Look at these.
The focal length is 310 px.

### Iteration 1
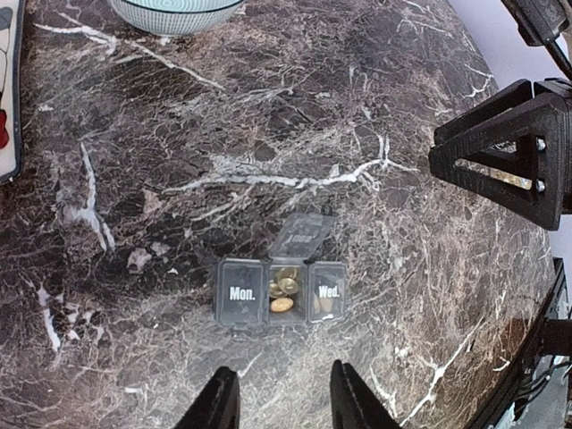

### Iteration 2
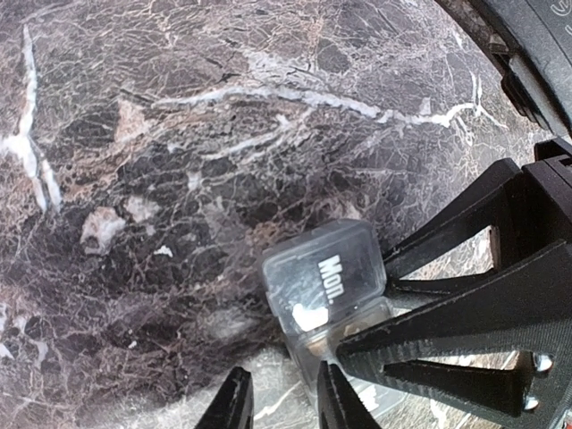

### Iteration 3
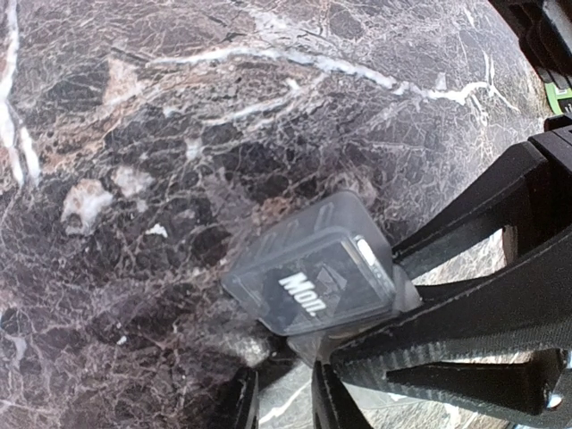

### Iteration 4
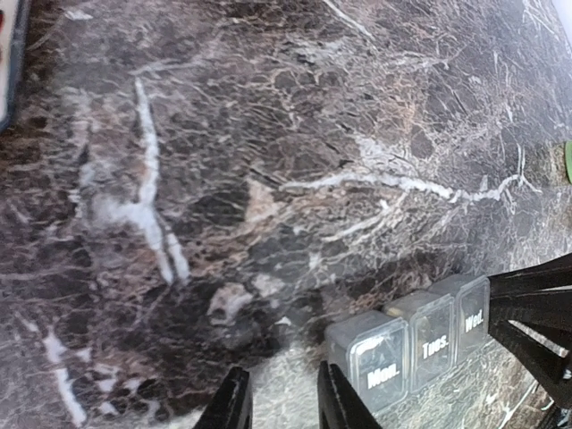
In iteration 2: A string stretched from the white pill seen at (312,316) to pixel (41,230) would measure 9.2 cm.
